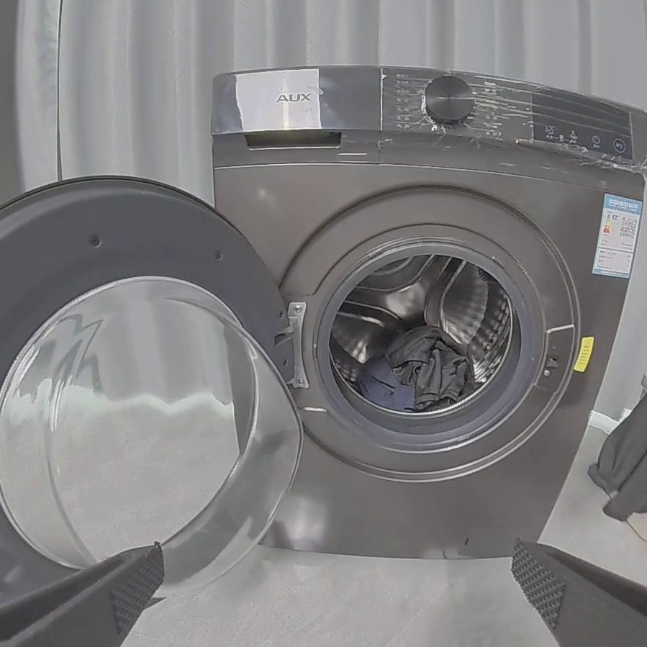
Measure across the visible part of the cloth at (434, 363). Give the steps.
Actual size ≈ 12.6 cm
Endpoints: (403, 384), (457, 349)
Apparent size = √((457 - 403)² + (384 - 349)²) = 64 px
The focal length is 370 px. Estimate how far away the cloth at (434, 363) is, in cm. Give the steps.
Depth = focal length · actual size / apparent size = 370 · 12.6 / 64 = 72.8 cm
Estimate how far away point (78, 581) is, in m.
0.067
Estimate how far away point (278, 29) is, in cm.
75.9
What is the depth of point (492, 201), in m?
0.432
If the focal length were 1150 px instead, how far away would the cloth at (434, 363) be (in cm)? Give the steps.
Depth = focal length · actual size / apparent size = 1150 · 12.6 / 64 = 226.4 cm
